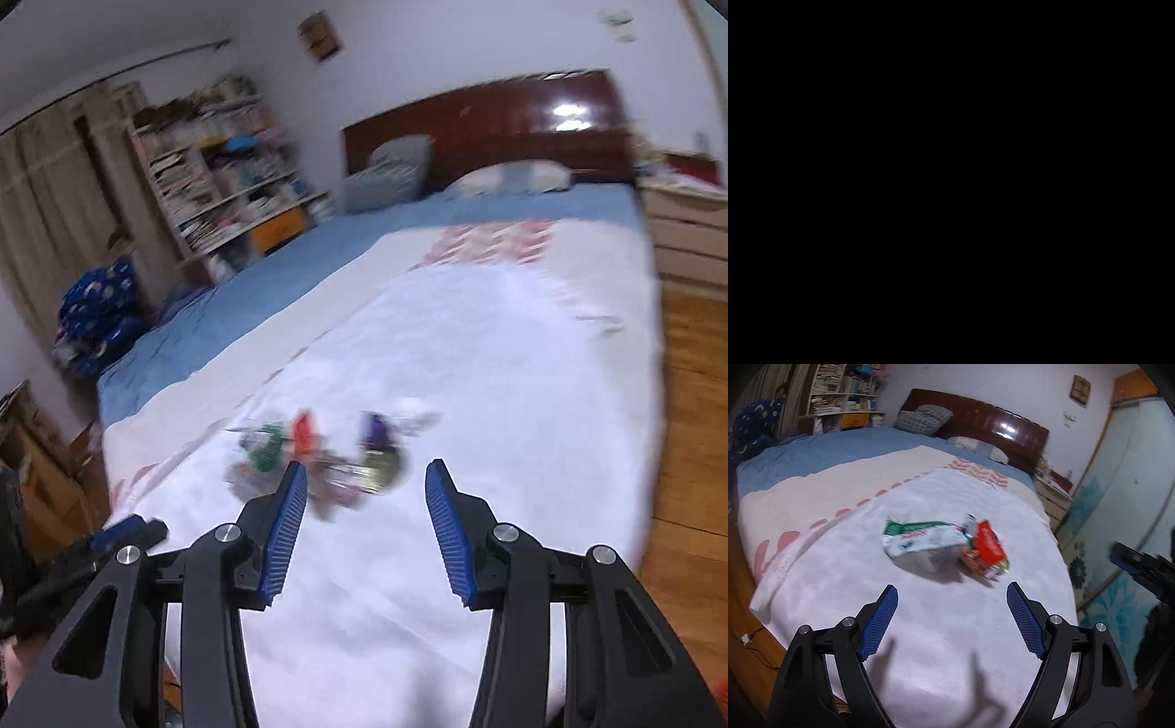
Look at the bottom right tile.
What is the depth value of the red wrapper @ x=986, y=550 (millimeters)? Answer in JSON.
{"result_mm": 255}
What is the depth value of pixel x=831, y=487 (millimeters)? Answer in JSON.
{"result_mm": 385}
What is the depth value of the wooden headboard @ x=996, y=428 (millimeters)? Answer in JSON.
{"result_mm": 1550}
What is the depth value of pixel x=950, y=622 (millimeters)? Answer in JSON.
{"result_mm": 193}
What is the depth value of pixel x=1068, y=424 (millimeters)? Answer in JSON.
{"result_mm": 1290}
What is the depth value of the white towel @ x=923, y=616 (millimeters)? Answer in JSON.
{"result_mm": 189}
Answer this for the image: pixel x=1041, y=566 closer to the camera than pixel x=927, y=485? Answer in JSON.
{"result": true}
